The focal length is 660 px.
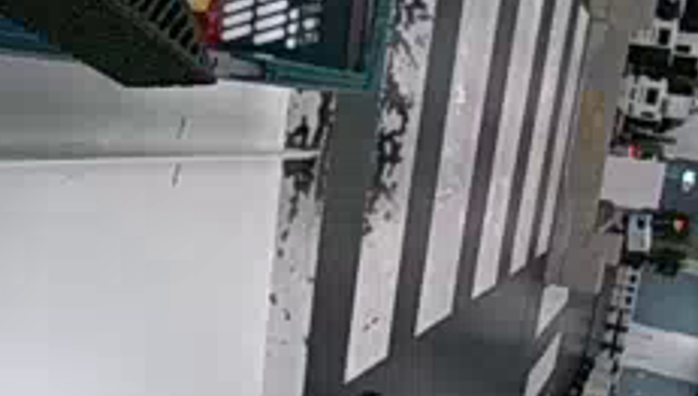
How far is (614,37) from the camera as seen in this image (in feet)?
21.98

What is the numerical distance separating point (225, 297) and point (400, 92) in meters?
2.12

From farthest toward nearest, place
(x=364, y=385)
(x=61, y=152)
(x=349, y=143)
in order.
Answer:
1. (x=364, y=385)
2. (x=349, y=143)
3. (x=61, y=152)

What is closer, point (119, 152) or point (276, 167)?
point (119, 152)

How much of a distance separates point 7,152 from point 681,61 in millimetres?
9719

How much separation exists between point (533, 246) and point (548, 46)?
1.79m

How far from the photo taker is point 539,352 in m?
7.00

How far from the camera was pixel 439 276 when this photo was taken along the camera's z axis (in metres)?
3.46

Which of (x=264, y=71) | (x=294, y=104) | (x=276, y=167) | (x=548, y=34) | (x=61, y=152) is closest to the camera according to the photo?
(x=264, y=71)

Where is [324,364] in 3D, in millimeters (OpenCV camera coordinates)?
(-85, 627, 2463)

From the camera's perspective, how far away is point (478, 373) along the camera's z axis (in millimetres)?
4667

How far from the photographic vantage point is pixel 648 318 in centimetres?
1212.1

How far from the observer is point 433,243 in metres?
3.28

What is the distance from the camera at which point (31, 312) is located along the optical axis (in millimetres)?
436

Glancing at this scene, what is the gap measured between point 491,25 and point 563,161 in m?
3.01

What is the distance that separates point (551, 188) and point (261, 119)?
18.349 ft

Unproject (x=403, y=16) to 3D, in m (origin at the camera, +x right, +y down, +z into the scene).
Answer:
(0.216, -0.681, 2.537)

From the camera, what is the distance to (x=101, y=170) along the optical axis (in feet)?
1.53

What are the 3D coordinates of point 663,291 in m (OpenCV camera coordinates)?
(6.179, 1.821, 12.055)

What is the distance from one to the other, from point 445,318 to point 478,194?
0.76m

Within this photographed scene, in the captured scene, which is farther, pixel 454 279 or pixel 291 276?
pixel 454 279

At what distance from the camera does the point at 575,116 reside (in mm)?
6181

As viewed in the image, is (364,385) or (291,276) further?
(364,385)
